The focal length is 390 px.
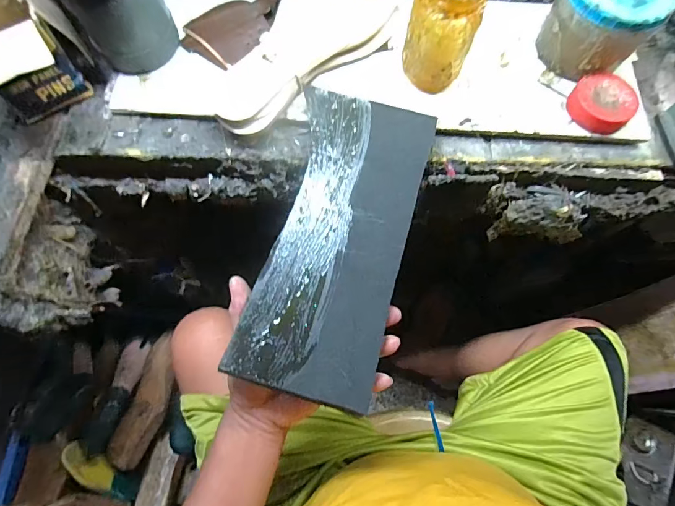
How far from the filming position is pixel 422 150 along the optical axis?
407 millimetres

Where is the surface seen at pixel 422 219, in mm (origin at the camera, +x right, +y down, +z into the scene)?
(224, -89, 1030)

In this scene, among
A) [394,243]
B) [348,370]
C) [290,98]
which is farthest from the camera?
[290,98]

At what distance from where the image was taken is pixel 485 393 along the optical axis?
24.18 inches

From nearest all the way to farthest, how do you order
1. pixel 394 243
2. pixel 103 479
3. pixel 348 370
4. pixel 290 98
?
pixel 348 370 < pixel 394 243 < pixel 290 98 < pixel 103 479

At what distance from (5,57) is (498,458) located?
2.144 ft

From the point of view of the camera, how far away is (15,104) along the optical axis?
0.41 m

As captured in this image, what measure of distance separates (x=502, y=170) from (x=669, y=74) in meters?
0.26

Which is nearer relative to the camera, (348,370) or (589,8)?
(348,370)

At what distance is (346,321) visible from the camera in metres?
0.35

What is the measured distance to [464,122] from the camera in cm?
43.5

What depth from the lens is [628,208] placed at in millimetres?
465

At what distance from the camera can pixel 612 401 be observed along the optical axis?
20.76 inches

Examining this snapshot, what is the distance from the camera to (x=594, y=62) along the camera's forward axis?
1.391 feet

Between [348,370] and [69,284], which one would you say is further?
[69,284]

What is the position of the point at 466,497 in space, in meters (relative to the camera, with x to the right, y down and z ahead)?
(0.111, 0.210, 0.338)

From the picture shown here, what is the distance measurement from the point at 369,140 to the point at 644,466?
2.765 ft

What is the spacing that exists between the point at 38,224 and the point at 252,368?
30.9cm

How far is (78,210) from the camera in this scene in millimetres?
481

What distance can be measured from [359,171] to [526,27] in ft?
1.00

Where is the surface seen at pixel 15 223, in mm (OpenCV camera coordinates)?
(-324, -30, 395)

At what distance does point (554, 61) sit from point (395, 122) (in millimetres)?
209
